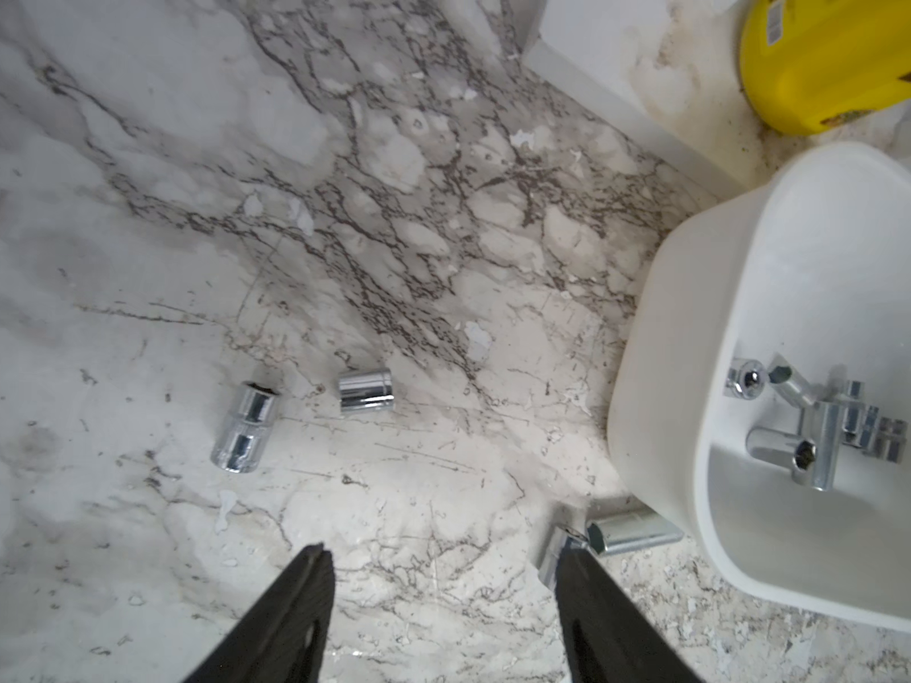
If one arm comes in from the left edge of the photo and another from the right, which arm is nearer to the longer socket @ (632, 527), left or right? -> right
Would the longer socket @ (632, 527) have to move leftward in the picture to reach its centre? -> yes
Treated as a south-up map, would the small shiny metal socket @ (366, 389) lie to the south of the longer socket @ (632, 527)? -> yes
